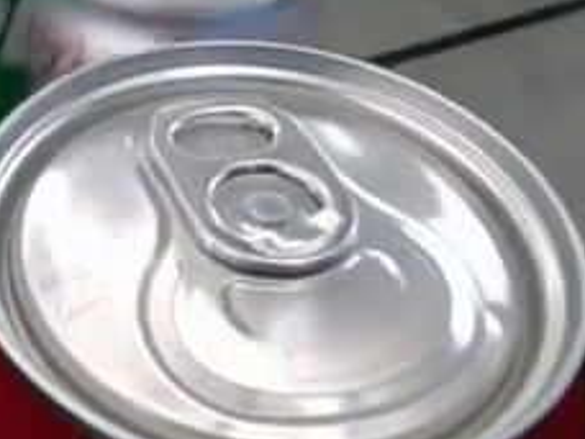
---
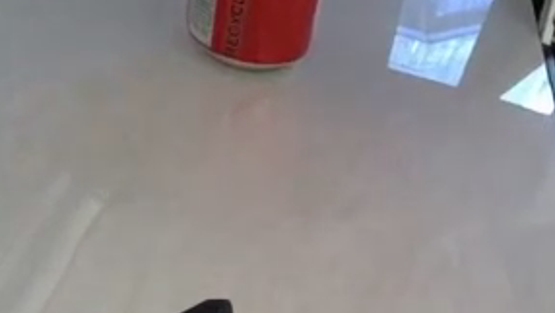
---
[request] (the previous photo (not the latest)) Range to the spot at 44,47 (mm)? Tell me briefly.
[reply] Depth: 162mm.
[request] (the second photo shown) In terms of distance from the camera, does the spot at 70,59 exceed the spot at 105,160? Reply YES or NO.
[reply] YES.
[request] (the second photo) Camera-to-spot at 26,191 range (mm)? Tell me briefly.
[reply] I'd say 246mm.
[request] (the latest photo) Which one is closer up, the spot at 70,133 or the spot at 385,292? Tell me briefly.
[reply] The closer one is the spot at 385,292.
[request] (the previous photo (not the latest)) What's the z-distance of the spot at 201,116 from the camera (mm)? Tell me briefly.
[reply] 85mm from the camera.
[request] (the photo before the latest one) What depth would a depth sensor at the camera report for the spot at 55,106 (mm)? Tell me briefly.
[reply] It's 82mm away.
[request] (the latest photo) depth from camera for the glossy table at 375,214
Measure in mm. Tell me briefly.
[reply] That's 268mm.
